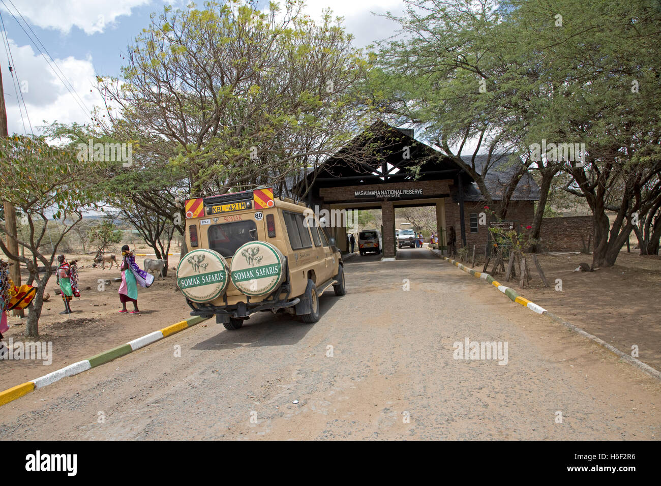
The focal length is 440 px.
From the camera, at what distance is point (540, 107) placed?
36.1 ft

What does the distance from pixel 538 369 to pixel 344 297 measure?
6779 mm

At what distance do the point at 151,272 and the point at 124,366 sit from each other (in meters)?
15.3

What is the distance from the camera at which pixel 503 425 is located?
11.9ft

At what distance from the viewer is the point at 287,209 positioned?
8141mm

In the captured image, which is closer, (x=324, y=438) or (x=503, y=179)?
(x=324, y=438)

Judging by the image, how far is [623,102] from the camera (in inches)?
320

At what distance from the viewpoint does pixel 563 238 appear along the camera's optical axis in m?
27.0

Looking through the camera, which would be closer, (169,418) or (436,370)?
(169,418)

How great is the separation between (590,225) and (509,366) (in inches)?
1009

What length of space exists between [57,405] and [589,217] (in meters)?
29.0

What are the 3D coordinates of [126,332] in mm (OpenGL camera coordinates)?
(-4008, -1766, -8578)

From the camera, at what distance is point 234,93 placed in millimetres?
13453

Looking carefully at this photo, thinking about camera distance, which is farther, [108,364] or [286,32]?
[286,32]

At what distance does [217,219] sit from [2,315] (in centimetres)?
381

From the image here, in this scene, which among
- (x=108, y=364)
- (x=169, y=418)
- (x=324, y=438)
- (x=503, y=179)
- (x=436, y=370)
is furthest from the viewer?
(x=503, y=179)

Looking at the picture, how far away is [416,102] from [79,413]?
1637 cm

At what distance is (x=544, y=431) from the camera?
11.5ft

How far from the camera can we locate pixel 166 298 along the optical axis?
1350cm

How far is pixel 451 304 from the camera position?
9.62 meters

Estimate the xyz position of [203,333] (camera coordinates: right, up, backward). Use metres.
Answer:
(-2.47, -1.77, -8.48)

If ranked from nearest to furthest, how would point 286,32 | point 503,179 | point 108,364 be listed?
1. point 108,364
2. point 286,32
3. point 503,179

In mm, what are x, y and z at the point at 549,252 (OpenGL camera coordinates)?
(13072, -560, -25969)
